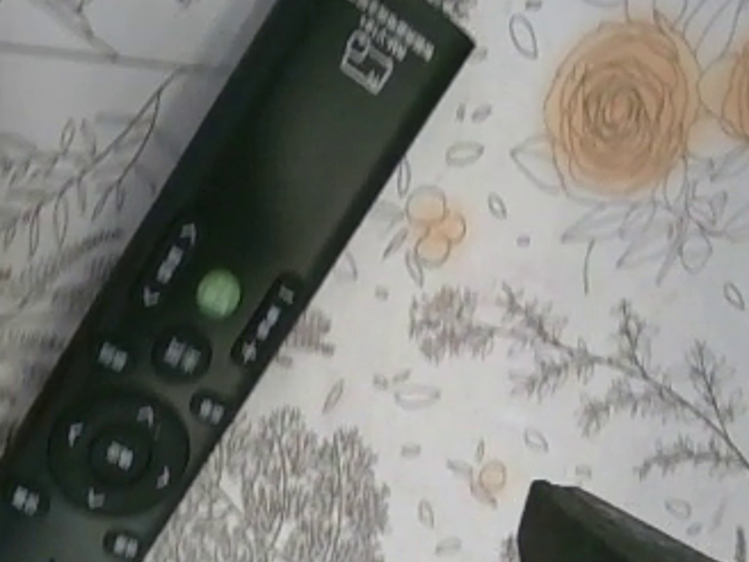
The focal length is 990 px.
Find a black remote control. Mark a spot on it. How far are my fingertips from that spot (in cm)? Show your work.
Where the fingertips would meet: at (246, 509), depth ≈ 14.9 cm
Black remote control: at (352, 60), depth ≈ 19.3 cm
Ahead = object depth − fingertip depth = 19.3 − 14.9 = 4.4 cm
Right of the fingertips ≈ 2.0 cm
Down from the fingertips ≈ -8.3 cm
Straight-line distance = √(ahead² + right² + down²) = √(4.4² + 2.0² + (-8.3)²) = 9.6 cm
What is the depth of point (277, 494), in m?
0.24
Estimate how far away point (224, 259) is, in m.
0.20
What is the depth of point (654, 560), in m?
0.11
